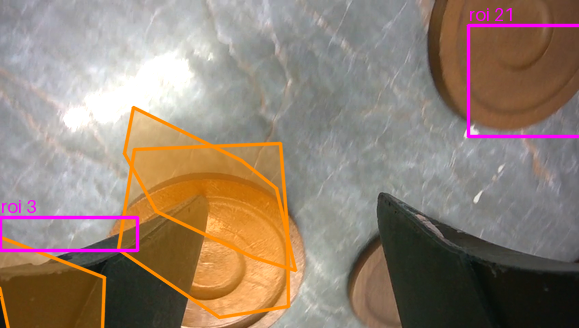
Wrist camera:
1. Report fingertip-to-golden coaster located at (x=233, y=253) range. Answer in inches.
The golden coaster located at (x=233, y=253) is located 1.9 inches from the end effector's fingertips.
